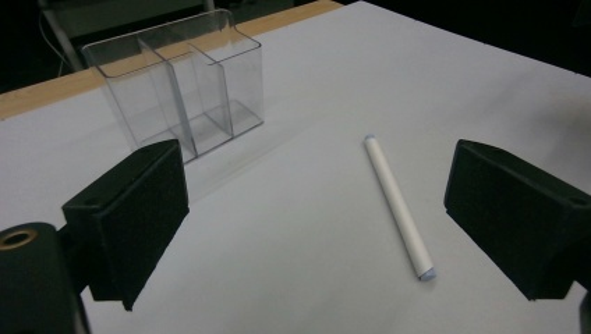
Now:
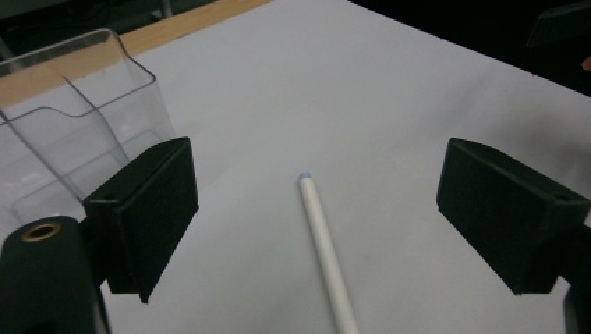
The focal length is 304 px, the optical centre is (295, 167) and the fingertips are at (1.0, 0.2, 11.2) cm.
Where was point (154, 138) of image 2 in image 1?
[238, 107]
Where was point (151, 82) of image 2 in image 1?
[256, 48]
